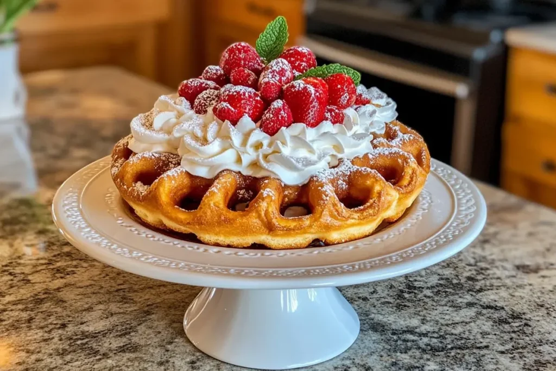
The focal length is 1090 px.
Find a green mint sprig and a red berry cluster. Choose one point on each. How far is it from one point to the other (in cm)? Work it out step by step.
Green mint sprig: pixel (330, 71), depth ≈ 69.3 cm
Red berry cluster: pixel (270, 89), depth ≈ 65.9 cm
Gap across the image ≈ 4.1 cm
Depth gap = 69.3 - 65.9 = 3.4 cm
Total distance = √(gap across the image² + depth gap²) = √(4.1² + 3.4²) = 5.3 cm
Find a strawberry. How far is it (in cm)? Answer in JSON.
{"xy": [238, 104], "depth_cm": 65.4}
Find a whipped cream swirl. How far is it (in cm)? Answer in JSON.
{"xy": [257, 145], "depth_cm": 64.8}
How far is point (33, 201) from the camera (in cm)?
85.8
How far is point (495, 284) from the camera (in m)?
0.722
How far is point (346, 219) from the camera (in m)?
0.622
